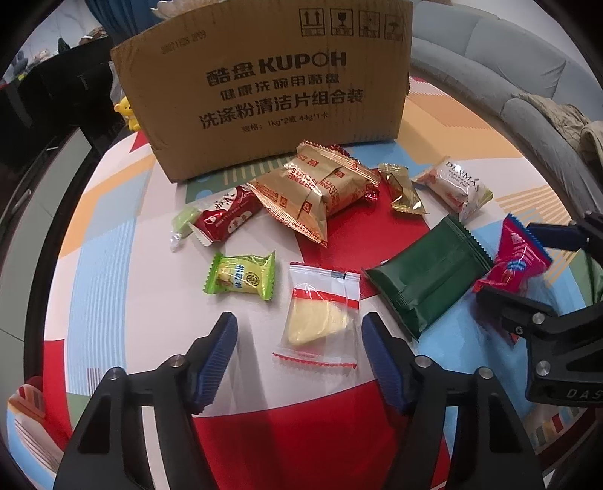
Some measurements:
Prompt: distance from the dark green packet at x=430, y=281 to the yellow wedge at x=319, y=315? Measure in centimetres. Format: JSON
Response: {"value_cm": 7.0}

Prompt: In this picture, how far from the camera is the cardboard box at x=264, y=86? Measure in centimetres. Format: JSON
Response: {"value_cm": 13.7}

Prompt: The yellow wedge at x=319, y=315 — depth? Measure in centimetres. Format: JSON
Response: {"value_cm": 11.9}

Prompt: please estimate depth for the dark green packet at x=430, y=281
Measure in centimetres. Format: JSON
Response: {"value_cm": 12.2}

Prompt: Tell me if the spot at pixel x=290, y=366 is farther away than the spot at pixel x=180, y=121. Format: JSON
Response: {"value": false}

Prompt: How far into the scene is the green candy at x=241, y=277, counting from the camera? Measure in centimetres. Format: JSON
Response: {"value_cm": 13.1}

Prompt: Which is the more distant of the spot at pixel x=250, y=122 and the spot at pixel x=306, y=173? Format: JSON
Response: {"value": "spot at pixel x=250, y=122"}

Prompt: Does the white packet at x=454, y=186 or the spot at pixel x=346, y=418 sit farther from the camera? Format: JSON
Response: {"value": "white packet at x=454, y=186"}

